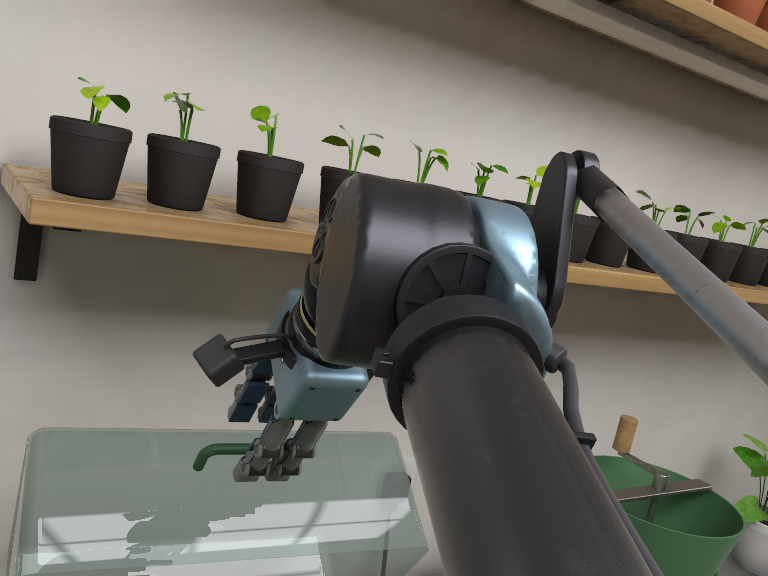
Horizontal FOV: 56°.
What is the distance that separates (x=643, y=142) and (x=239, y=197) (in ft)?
2.391

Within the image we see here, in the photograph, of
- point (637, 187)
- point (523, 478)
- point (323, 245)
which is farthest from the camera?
point (637, 187)

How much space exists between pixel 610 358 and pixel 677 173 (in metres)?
0.323

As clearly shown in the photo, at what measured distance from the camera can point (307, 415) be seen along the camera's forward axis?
0.532 m

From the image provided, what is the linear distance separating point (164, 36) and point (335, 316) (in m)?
0.499

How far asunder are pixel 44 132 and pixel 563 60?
26.26 inches

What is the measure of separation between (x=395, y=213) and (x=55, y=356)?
1.797ft

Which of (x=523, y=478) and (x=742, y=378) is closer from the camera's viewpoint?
(x=523, y=478)

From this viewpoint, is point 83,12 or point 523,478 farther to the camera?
point 83,12

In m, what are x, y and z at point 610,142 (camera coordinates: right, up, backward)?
(0.339, 0.218, -1.087)

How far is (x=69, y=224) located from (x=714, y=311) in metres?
0.441

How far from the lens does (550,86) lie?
99.6 cm

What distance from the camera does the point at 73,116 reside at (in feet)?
2.272

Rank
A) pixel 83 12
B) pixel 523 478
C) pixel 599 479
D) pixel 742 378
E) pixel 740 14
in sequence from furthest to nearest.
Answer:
pixel 742 378 > pixel 740 14 > pixel 83 12 > pixel 599 479 > pixel 523 478

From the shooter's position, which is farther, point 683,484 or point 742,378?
point 742,378

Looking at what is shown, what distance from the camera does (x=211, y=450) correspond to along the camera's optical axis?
634 millimetres

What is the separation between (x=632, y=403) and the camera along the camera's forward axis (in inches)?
50.76

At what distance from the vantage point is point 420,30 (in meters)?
0.867

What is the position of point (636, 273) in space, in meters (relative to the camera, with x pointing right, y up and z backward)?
(0.311, 0.018, -0.896)

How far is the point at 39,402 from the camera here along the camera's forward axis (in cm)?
74.6

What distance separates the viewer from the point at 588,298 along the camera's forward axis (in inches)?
45.40

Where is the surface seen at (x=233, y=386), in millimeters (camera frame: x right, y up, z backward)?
(-178, -116, -859)

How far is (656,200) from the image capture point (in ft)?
3.865
